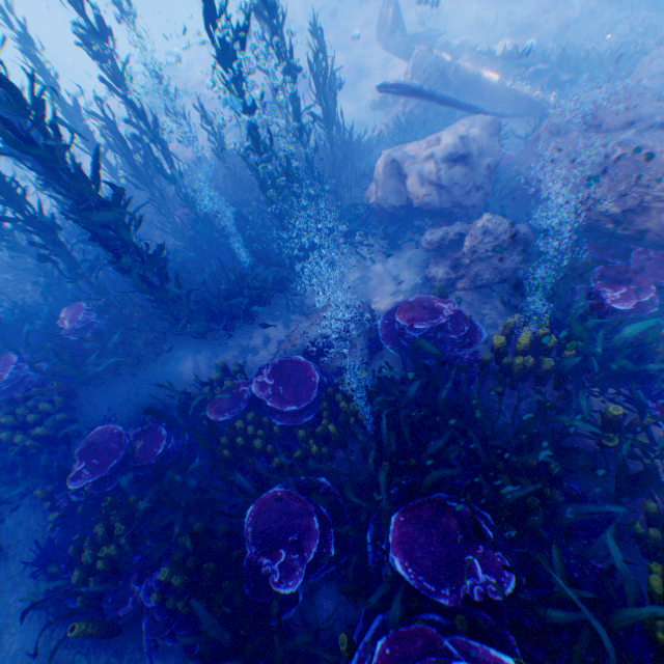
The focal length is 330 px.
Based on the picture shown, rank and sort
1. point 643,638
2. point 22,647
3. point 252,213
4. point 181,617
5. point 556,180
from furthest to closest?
point 252,213, point 556,180, point 22,647, point 181,617, point 643,638

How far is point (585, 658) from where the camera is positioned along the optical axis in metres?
2.77

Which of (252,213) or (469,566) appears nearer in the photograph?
(469,566)

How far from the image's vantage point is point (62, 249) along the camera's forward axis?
6719mm

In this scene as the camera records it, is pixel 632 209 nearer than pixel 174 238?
Yes

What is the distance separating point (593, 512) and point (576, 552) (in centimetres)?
62

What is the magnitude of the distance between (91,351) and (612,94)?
12705 millimetres

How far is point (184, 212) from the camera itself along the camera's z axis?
1024 cm

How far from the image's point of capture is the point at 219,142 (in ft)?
31.0

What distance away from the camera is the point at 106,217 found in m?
5.27

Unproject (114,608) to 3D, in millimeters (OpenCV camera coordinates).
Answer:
(-2805, 3569, 4285)

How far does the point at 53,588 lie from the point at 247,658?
120 inches

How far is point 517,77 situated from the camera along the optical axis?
11586 mm

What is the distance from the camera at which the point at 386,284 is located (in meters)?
8.50

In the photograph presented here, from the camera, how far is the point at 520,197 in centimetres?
921

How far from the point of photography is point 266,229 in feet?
29.6

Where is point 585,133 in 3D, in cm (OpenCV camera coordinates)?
(567, -444, 742)

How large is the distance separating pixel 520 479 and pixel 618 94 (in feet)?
28.3

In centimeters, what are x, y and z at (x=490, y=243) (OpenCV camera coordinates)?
(300, -168, 629)

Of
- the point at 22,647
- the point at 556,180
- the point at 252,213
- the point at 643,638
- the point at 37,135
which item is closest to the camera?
the point at 643,638

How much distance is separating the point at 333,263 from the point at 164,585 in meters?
7.04

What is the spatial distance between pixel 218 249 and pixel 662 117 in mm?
10190

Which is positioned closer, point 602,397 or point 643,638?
point 643,638
